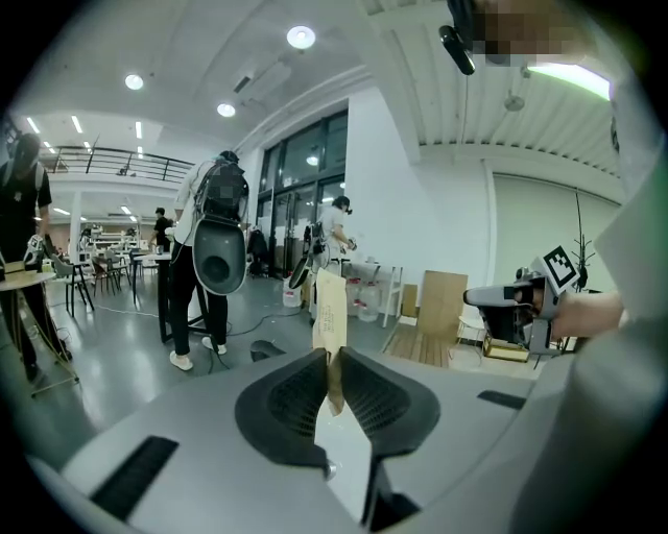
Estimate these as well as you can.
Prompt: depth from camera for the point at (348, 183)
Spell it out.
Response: Two hundred seventy-six centimetres

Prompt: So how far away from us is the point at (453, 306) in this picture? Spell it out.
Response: One hundred eighty-eight centimetres

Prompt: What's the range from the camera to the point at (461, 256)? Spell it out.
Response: One hundred eighty-six centimetres

